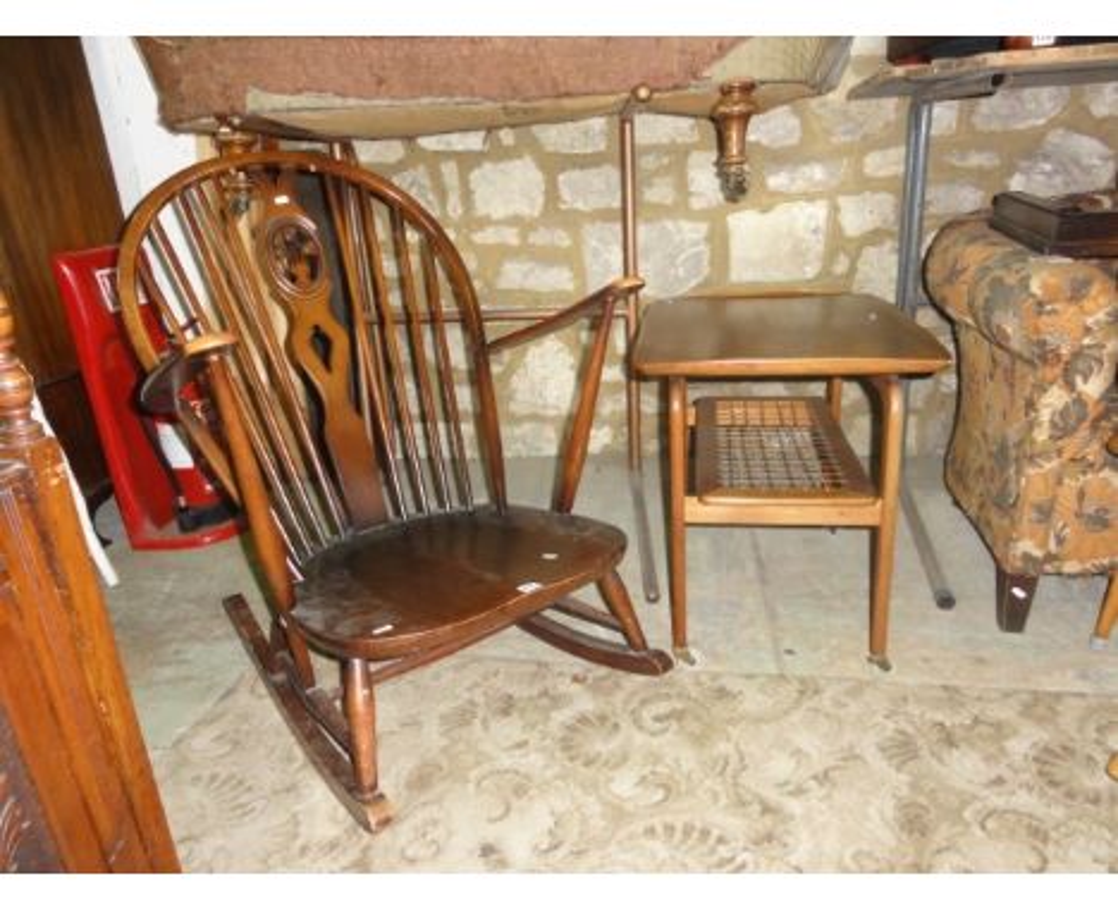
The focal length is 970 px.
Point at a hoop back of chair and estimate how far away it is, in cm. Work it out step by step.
Position in the image: (326, 335)
Edges: (192, 168), (459, 507)
Apparent span = √((459 − 192)² + (507 − 168)²) = 432 px
True span ≈ 62.6 cm
Distance = focal length × true span ÷ apparent span = 970 × 62.6 ÷ 432 = 140.6 cm
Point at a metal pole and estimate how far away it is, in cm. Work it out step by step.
Position in the image: (911, 304)
Edges: (916, 94), (940, 605)
Apparent span = √((940 − 916)² + (605 − 94)²) = 512 px
True span ≈ 92.7 cm
Distance = focal length × true span ÷ apparent span = 970 × 92.7 ÷ 512 = 175.6 cm
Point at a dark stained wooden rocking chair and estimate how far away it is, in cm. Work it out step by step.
Position in the image: (359, 438)
Edges: (220, 161), (464, 643)
Apparent span = √((464 − 220)² + (643 − 161)²) = 540 px
True span ≈ 75.4 cm
Distance = focal length × true span ÷ apparent span = 970 × 75.4 ÷ 540 = 135.4 cm
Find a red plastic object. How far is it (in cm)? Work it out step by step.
Position in the image: (120, 421)
Edges: (68, 254), (185, 547)
Apparent span = √((185 − 68)² + (547 − 254)²) = 315 px
True span ≈ 61.4 cm
Distance = focal length × true span ÷ apparent span = 970 × 61.4 ÷ 315 = 189.1 cm
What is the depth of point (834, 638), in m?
1.50
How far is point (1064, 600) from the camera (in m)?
1.56
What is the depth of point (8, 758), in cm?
83.9
